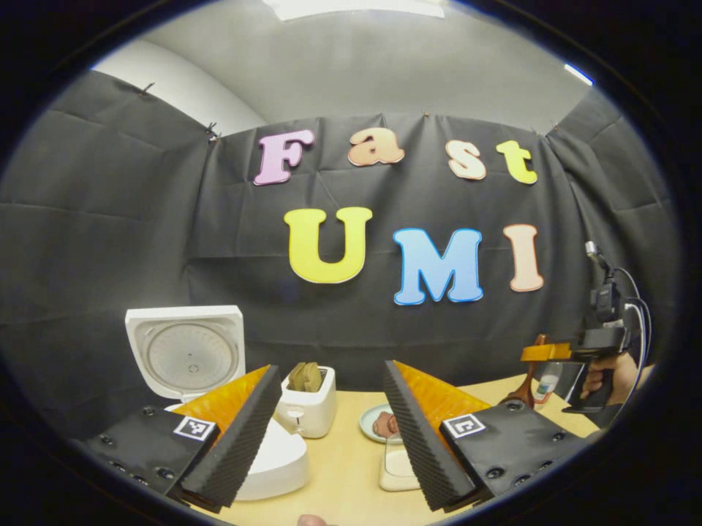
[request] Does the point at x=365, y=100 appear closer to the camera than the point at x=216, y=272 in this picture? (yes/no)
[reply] no
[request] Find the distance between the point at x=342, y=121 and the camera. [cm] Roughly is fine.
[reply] about 100 cm
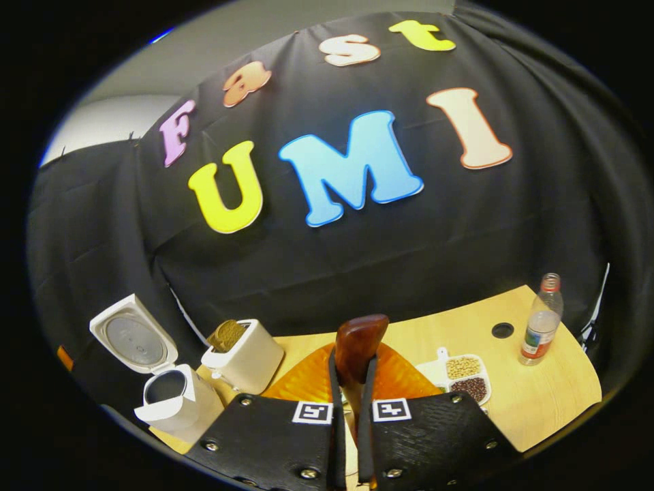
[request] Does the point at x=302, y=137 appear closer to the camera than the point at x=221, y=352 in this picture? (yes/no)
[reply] no
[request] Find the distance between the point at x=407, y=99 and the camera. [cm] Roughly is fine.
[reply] about 46 cm
